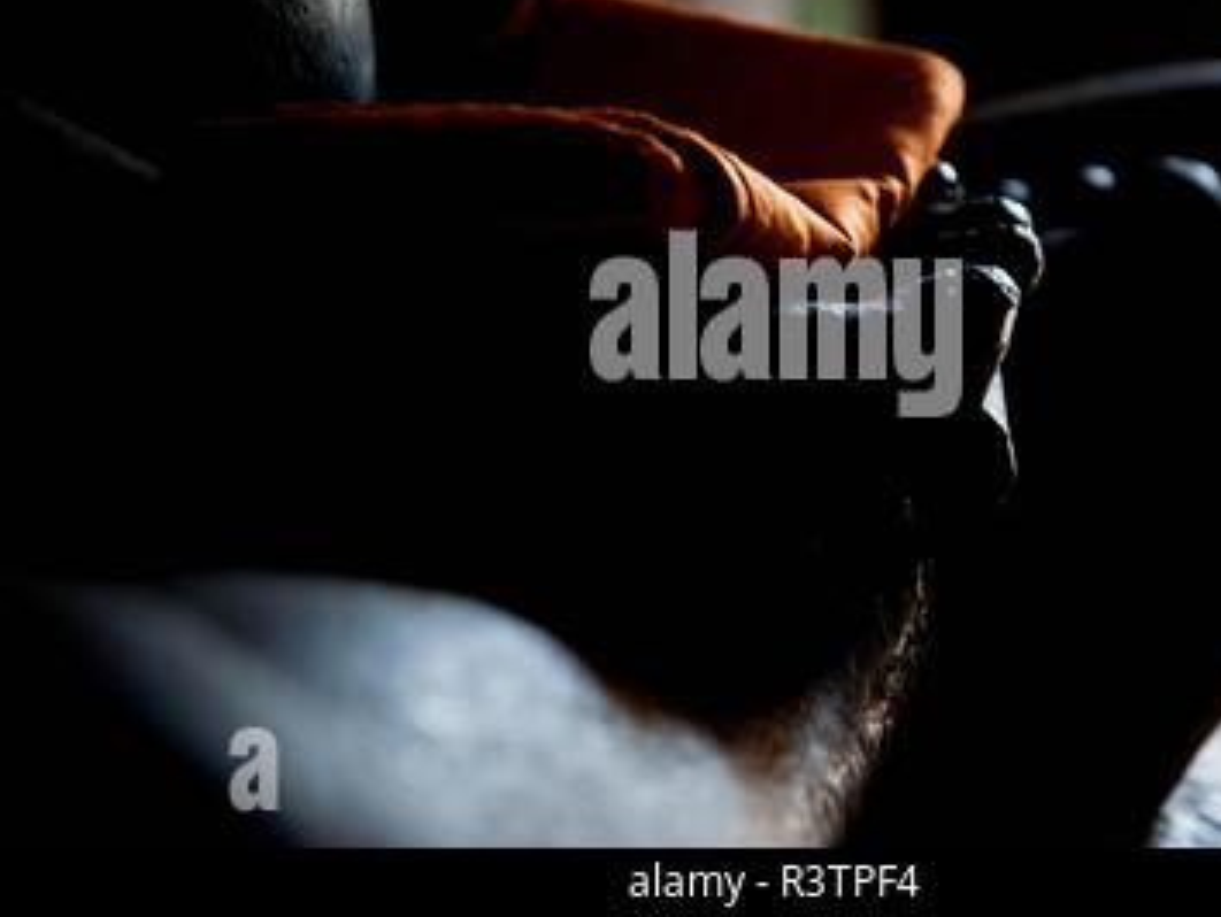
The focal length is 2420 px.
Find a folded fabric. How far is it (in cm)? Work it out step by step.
Location: (525, 174)
Edge pixels: (201, 132), (877, 229)
Apparent size = √((877 − 201)² + (229 − 132)²) = 683 px
Actual size ≈ 21.9 cm
Depth = focal length × actual size ÷ apparent size = 2420 × 21.9 ÷ 683 = 77.6 cm
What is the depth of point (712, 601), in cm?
80.3
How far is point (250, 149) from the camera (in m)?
0.785
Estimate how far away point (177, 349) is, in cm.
75.4
